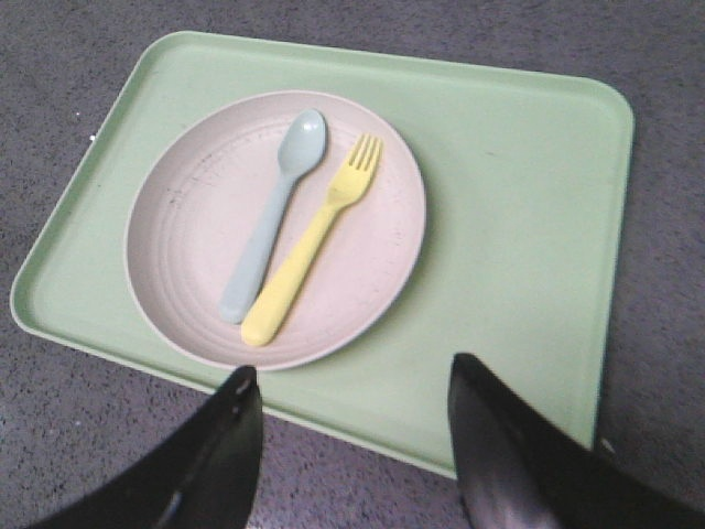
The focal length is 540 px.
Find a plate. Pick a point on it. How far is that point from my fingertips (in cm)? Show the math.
Where the fingertips would meet: pixel (363, 400), depth ≈ 11.7 cm
Plate: pixel (364, 277), depth ≈ 34.7 cm
Forward = object depth - fingertip depth = 34.7 - 11.7 = 23.0 cm
Right of the fingertips ≈ 0.6 cm
Down from the fingertips ≈ -1.6 cm
Distance = √(forward² + right² + down²) = √(23.0² + 0.6² + (-1.6)²) = 23.1 cm
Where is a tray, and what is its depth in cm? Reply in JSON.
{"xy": [529, 220], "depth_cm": 34.4}
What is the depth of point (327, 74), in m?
0.422
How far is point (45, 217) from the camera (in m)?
0.412
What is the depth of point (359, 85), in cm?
41.2
